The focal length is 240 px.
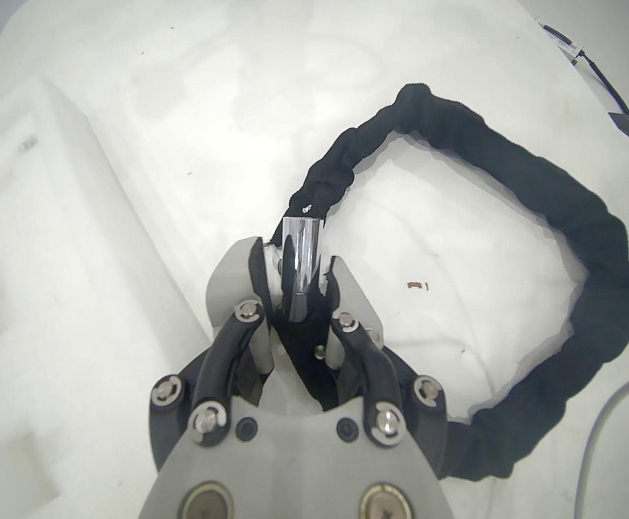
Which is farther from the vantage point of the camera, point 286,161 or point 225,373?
point 286,161

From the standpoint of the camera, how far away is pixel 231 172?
16.7 centimetres

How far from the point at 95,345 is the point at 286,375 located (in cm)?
10.0

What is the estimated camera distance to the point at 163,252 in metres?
0.156

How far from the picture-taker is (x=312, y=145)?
16.8 centimetres

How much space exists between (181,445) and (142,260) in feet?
0.372

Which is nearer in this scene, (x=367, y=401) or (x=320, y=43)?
(x=367, y=401)

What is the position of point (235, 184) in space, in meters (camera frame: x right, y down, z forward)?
(-0.046, -0.056, 0.165)

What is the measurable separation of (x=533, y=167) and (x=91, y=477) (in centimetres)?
29.8

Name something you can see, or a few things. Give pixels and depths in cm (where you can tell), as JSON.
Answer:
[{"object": "chain lock", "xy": [544, 176]}, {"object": "table", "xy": [441, 333], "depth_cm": 13.2}]

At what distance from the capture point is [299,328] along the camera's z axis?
11.0cm

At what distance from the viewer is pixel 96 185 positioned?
0.140 meters

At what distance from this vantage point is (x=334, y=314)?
9.2 cm

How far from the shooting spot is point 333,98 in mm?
177

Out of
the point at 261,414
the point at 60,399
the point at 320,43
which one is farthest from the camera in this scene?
the point at 320,43

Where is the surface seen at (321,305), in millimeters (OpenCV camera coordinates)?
(9, 19, 110)

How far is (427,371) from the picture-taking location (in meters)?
0.128

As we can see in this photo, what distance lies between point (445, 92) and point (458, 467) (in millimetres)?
238
